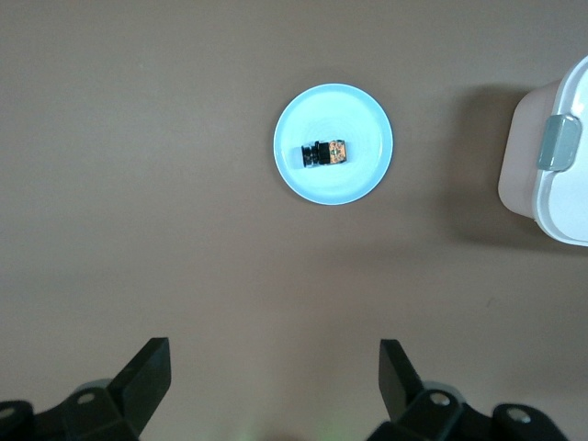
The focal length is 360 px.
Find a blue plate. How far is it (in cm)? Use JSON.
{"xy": [327, 112], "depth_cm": 56.0}
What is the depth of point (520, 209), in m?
0.526
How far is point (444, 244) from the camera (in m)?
0.605
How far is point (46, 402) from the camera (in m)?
0.656
